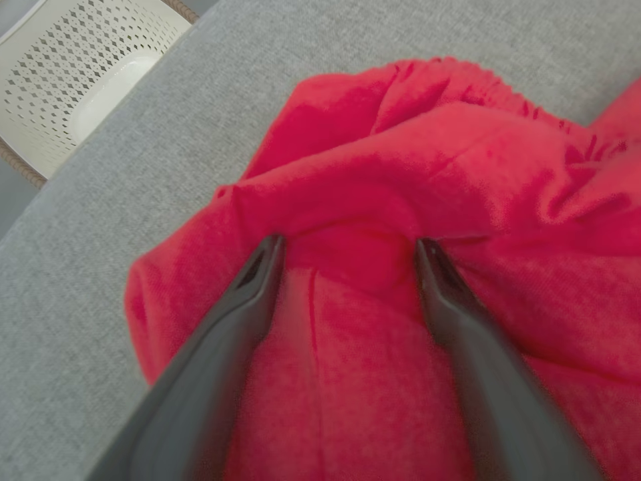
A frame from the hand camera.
distance from camera to the spot at pixel (442,287) (centimetres):
8.3
spatial distance the spot at pixel (515,435) to the spot at pixel (467,325) (centimetres):
2.4
depth to the spot at pixel (515,435) (centimetres):
6.0
est. distance the spot at pixel (501,369) to the spot at pixel (442,287) (centimetres):
2.3
the spot at pixel (539,454) to the spot at pixel (527,400) straight line (centimetres):
1.0
